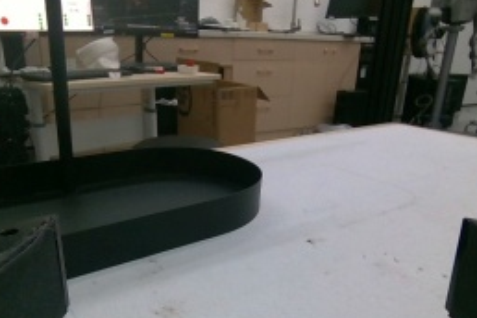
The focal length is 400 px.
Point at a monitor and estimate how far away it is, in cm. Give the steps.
Location: (148, 12)
Endpoints: (93, 12), (198, 12)
Span in the image = 198 − 93 = 105 px
True span ≈ 49.9 cm
Distance = focal length × true span ÷ span in the image = 400 × 49.9 ÷ 105 = 190.1 cm
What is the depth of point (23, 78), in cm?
139.4
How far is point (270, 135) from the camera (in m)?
3.225
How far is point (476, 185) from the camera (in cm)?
41.9
